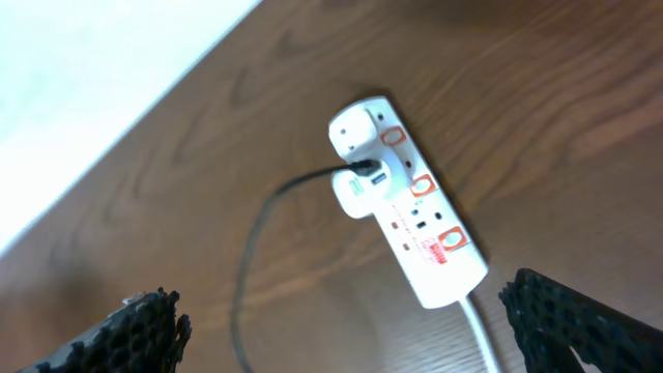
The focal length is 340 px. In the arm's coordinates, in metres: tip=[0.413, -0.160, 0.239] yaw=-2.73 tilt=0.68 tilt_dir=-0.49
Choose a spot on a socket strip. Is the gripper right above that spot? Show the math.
Socket strip: pixel (397, 195)
Where the gripper would land: (444, 245)
Gap right in the image ≈ -0.041 m
Gap up in the image ≈ 0.045 m
Image right, in the arm's axes = (cos(yaw), sin(yaw)) = (cos(-2.73), sin(-2.73)) = (-0.916, -0.400)
Image up, in the arm's axes = (-sin(yaw), cos(yaw)) = (0.400, -0.916)
Move = gap right × image right + gap up × image up = -0.041 × (-0.916, -0.400) + 0.045 × (0.400, -0.916) = (0.056, -0.025) m
Target = tip + move = (0.413, -0.160) + (0.056, -0.025) = (0.469, -0.185) m
Distance to move = √(0.056² + (-0.025)²) = 0.061 m
Lined up (within 0.02 m)? 0.061 ≥ 0.02, so no
